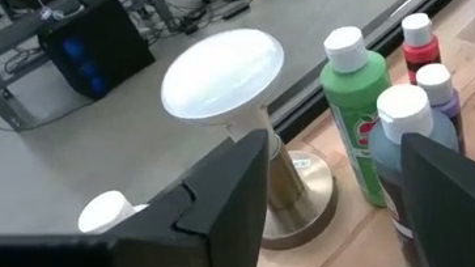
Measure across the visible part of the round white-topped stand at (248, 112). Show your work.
Physical size ≈ 18.9 cm
Edge pixels: (199, 43), (327, 224)
Size in the image = √((327 − 199)² + (224 − 43)²) = 222 px
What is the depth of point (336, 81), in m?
0.299
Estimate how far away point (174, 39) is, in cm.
287.6
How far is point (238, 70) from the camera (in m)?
0.299
